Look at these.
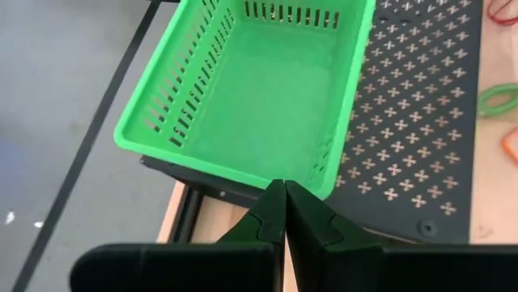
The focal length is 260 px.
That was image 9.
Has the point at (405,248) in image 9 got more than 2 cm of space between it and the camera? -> Yep
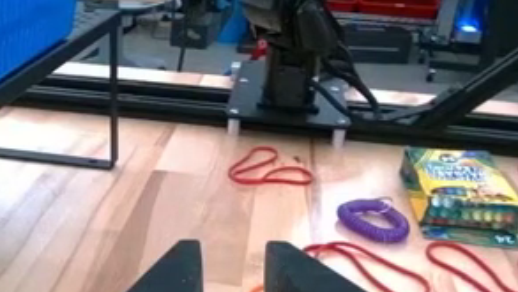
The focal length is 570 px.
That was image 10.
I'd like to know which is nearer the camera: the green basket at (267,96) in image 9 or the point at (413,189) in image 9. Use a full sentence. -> Of the green basket at (267,96) in image 9 and the point at (413,189) in image 9, the shallower in depth is the point at (413,189) in image 9.
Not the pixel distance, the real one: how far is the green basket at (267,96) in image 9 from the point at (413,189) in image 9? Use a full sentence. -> The segment joining the green basket at (267,96) in image 9 and the point at (413,189) in image 9 has a length of 11.5 cm.
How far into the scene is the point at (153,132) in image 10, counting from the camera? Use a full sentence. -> Looking through the camera, the point at (153,132) in image 10 is about 58.7 cm away.
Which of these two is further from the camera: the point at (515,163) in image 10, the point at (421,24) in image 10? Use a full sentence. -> Seen from the camera, of the point at (515,163) in image 10 and the point at (421,24) in image 10 the further one is the point at (421,24) in image 10.
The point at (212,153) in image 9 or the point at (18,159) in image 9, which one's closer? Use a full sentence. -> Between the point at (18,159) in image 9 and the point at (212,153) in image 9, the one that comes first in depth is the point at (212,153) in image 9.
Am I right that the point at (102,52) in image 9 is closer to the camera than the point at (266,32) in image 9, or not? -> Nope
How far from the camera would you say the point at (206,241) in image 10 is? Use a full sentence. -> The point at (206,241) in image 10 lies at roughly 40.7 cm from the camera.
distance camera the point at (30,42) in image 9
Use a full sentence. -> The point at (30,42) in image 9 has a depth from the camera of 168.0 cm.
